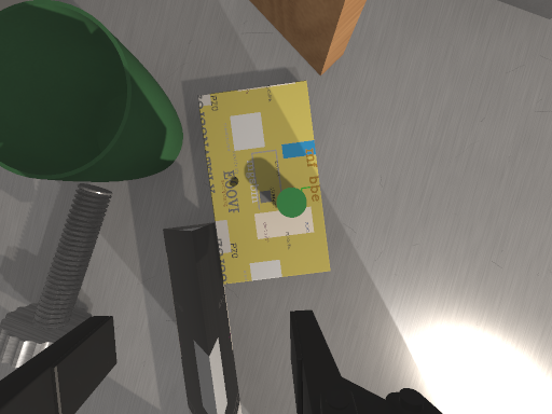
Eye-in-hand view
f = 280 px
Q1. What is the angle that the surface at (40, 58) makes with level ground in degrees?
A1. 88 deg

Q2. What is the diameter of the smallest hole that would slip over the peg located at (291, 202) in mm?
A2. 14 mm

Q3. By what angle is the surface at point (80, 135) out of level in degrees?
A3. 81 deg

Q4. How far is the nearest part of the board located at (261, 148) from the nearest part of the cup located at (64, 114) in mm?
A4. 11 mm

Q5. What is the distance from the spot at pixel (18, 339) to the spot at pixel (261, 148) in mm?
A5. 143 mm

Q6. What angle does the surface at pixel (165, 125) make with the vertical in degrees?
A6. 4 deg

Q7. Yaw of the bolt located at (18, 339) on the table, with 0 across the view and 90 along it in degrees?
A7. 70 deg

